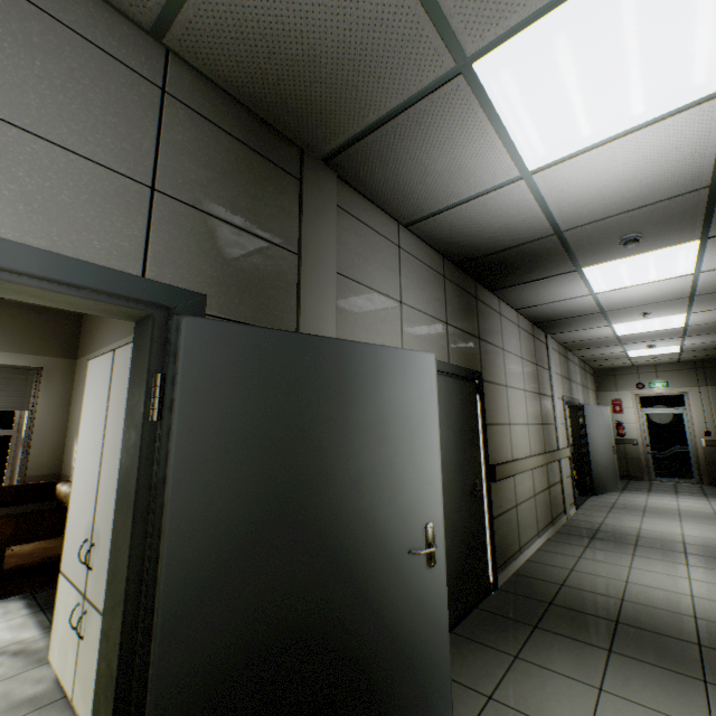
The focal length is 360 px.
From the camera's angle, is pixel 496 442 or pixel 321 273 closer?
pixel 321 273

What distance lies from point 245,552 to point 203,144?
1.83m

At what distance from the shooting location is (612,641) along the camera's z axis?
2.70 m

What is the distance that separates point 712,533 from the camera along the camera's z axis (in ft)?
17.5

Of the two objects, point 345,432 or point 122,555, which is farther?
point 345,432

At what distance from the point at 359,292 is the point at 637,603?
3779mm

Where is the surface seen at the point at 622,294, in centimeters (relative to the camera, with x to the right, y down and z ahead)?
(350, -84, 474)

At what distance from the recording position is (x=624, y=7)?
1.47m

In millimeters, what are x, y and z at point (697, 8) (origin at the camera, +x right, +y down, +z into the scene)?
(1399, -1440, 1475)

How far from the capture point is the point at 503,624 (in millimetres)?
2938

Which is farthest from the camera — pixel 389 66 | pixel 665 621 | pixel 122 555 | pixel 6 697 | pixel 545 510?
pixel 545 510

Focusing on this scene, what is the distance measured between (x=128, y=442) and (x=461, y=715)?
7.66 feet

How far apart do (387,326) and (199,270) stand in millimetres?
1460

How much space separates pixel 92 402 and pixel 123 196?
176 cm

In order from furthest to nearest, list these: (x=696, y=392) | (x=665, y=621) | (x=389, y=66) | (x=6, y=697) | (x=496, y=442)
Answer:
(x=696, y=392) → (x=496, y=442) → (x=665, y=621) → (x=6, y=697) → (x=389, y=66)

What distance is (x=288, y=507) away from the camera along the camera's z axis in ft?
5.06

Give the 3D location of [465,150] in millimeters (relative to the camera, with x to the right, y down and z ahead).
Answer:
(671, -1291, 2227)

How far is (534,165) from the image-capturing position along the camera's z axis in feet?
7.73

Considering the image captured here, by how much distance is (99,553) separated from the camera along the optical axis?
2.05 meters

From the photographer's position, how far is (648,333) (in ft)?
22.4

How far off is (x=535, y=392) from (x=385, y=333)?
13.3ft

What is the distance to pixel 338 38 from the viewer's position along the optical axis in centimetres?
158

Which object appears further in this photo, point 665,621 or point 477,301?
point 477,301
